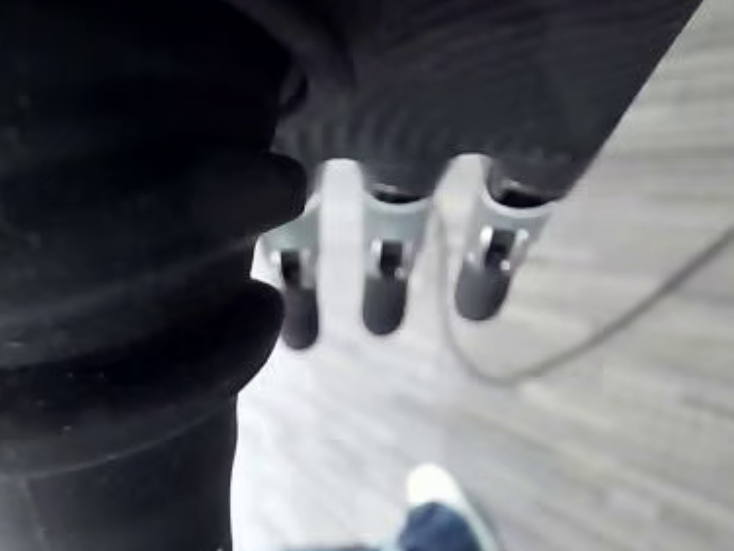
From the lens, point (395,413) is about 116.4 cm away.
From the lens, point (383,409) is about 119.8 cm away.
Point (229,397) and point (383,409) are 116.3 cm apart.
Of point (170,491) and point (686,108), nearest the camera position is point (170,491).
